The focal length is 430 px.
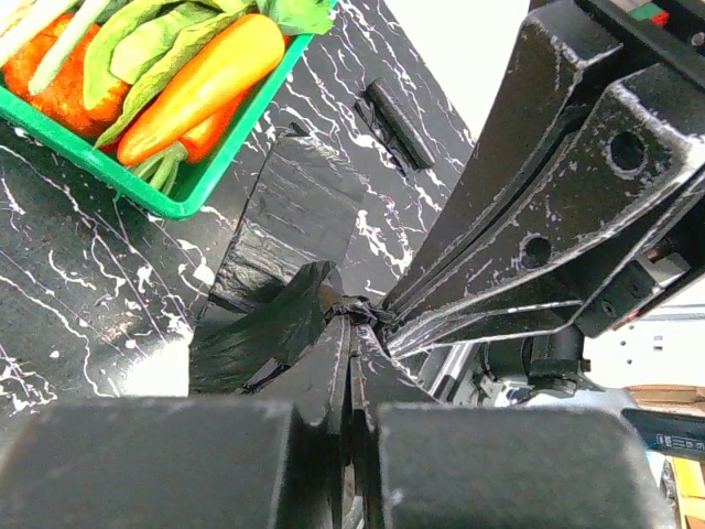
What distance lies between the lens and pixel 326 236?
17.83 inches

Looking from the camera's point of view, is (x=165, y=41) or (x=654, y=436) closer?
(x=165, y=41)

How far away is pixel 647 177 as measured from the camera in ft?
0.27

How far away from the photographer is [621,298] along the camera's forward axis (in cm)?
12.8

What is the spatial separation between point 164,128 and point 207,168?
0.04 m

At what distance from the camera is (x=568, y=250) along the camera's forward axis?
0.10m

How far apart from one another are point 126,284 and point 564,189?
33.1 centimetres

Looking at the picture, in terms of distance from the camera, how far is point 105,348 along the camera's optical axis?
322 mm

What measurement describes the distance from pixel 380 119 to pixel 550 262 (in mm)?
450

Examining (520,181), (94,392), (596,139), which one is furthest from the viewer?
(94,392)

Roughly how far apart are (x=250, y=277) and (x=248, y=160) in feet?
0.37

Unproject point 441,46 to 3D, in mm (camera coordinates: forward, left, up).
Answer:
(608, -124, 316)

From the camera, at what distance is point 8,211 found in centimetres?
29.9

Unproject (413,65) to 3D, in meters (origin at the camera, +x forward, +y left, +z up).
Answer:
(0.570, -0.079, 0.271)

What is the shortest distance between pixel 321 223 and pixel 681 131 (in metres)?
0.39

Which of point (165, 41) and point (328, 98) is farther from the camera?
point (328, 98)

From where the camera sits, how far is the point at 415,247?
1.734 feet

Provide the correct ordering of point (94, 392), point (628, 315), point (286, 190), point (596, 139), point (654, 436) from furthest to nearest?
point (654, 436) → point (286, 190) → point (94, 392) → point (628, 315) → point (596, 139)

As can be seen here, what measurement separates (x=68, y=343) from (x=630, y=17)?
0.36 metres

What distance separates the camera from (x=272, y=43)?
0.35m

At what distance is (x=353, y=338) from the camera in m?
0.12

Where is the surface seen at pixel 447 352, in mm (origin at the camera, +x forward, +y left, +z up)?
(558, -122, -109)

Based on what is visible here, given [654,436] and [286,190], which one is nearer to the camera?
[286,190]
